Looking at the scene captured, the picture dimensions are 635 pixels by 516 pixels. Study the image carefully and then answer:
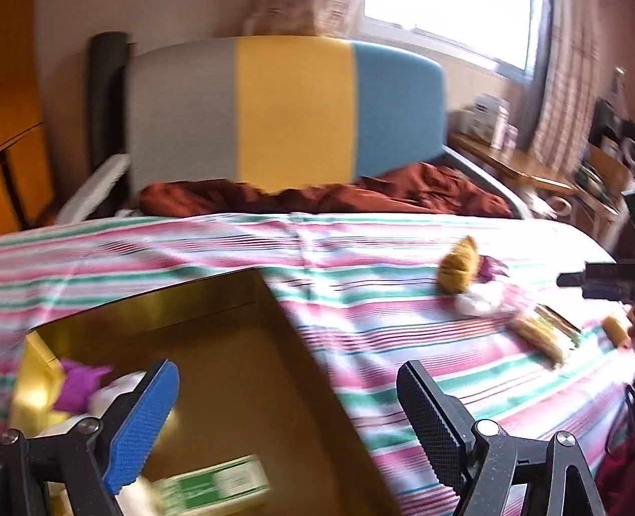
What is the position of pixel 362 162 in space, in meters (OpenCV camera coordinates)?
(0.158, -0.327, 1.016)

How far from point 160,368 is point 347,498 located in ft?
0.611

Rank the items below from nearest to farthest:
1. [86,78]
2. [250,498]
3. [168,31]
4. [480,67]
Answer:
1. [250,498]
2. [86,78]
3. [168,31]
4. [480,67]

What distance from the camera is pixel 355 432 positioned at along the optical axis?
0.603 ft

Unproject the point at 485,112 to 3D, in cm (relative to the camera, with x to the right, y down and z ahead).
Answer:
(78.5, -67.3, 115.3)

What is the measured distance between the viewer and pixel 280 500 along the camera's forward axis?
178mm

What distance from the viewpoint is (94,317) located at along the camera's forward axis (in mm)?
251

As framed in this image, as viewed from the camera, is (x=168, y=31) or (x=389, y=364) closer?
(x=389, y=364)

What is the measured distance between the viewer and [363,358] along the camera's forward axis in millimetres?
294

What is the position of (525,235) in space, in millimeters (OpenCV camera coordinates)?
(471, -57, 580)

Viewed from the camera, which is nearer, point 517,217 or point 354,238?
point 354,238

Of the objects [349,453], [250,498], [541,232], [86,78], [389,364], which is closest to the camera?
[250,498]

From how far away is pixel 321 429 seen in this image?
23.0 cm

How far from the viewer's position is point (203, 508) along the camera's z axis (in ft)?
0.450

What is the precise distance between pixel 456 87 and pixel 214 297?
1525 mm

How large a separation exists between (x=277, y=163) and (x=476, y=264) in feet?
2.423

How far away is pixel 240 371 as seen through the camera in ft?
0.886

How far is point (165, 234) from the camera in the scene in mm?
435

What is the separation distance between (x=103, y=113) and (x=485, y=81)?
5.699ft

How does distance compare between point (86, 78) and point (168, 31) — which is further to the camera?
point (168, 31)

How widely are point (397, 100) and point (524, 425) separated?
101.7cm

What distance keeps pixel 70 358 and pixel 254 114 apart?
84.8 cm

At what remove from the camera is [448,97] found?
49.96 inches
